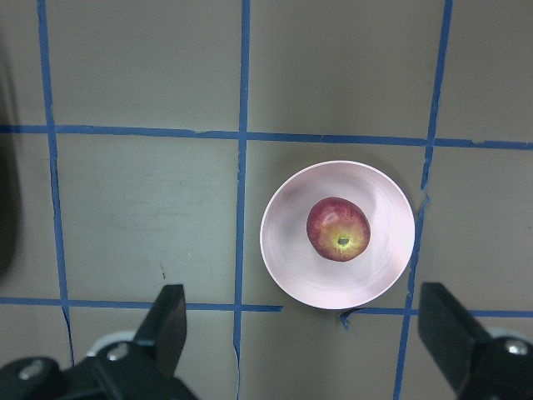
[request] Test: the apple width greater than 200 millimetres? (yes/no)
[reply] no
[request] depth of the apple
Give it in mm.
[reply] about 437 millimetres
